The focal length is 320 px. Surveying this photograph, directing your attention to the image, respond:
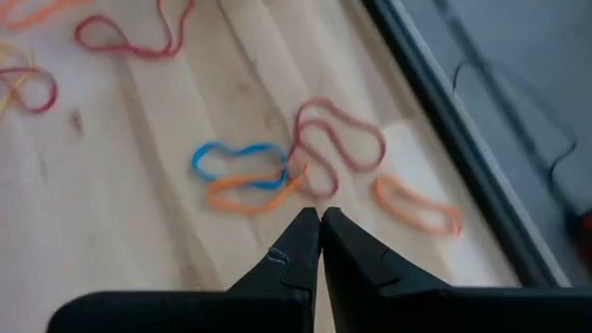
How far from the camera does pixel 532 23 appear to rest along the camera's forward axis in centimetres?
167.0

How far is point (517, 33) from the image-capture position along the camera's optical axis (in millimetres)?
1624

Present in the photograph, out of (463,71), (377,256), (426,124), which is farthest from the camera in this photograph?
(463,71)

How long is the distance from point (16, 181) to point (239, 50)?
193mm

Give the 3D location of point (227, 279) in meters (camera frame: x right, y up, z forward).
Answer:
(-0.048, -0.079, 0.224)

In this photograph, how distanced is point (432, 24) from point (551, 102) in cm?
66.1

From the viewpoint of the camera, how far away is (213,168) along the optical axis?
24.6 centimetres

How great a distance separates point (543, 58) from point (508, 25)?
0.770 feet

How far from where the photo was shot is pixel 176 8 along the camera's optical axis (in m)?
0.287

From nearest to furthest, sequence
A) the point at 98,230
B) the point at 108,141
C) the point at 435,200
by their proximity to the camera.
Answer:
the point at 98,230, the point at 108,141, the point at 435,200

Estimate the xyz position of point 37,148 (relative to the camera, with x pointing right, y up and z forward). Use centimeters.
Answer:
(-18.4, 1.3, 22.7)

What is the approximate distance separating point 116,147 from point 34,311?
116mm

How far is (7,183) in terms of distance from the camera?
0.709 ft

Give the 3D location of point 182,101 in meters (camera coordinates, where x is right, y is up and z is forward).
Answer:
(-0.091, 0.052, 0.259)

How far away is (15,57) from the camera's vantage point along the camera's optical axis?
9.64 inches

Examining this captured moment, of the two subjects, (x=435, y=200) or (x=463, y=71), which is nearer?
(x=435, y=200)

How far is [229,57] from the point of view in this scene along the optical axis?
0.281 m

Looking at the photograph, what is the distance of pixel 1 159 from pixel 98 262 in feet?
0.331

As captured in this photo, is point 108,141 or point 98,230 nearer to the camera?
point 98,230

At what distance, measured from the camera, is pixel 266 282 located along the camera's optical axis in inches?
2.36

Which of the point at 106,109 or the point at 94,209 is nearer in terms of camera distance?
the point at 94,209

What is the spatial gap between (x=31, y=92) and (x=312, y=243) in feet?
0.883

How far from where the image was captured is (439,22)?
60.96 inches
